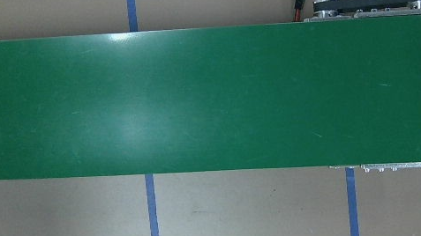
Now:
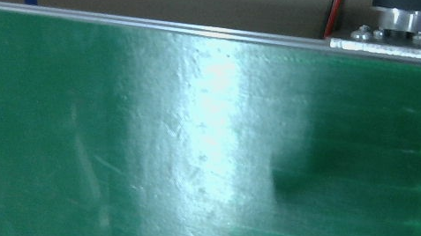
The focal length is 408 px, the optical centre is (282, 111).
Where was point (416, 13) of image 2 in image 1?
[330, 11]
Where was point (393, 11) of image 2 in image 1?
[322, 11]
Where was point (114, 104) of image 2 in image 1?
[219, 62]
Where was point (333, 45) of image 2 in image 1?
[306, 21]
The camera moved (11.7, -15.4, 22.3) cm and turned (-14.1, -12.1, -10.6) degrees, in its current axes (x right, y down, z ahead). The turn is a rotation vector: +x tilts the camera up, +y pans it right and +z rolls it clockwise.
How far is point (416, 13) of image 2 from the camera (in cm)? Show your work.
Match in image 1: (330, 11)
Lens distortion: small
Corrected for the turn = (330, 11) rotated by (14.1, 12.1, 10.6) degrees = (462, -93)
Parallax in y = -93 - 13 = -106 px
Pixels from centre = -93 - 111 = -204 px
Depth = (focal length * move down - pixels from centre * move ahead) / parallax = (408 * (-15.4) - (-204) * 22.3) / (-106) = (-6283.2 - (-4549.2)) / (-106) = -1734 / (-106) = 16.4 cm
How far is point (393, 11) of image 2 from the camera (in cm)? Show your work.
Match in image 1: (322, 11)
Lens distortion: small
Corrected for the turn = (322, 11) rotated by (14.1, 12.1, 10.6) degrees = (452, -94)
Parallax in y = -94 - 11 = -105 px
Pixels from centre = -94 - 111 = -205 px
Depth = (focal length * move down - pixels from centre * move ahead) / parallax = (408 * (-15.4) - (-205) * 22.3) / (-105) = (-6283.2 - (-4571.5)) / (-105) = -1711.7 / (-105) = 16.3 cm
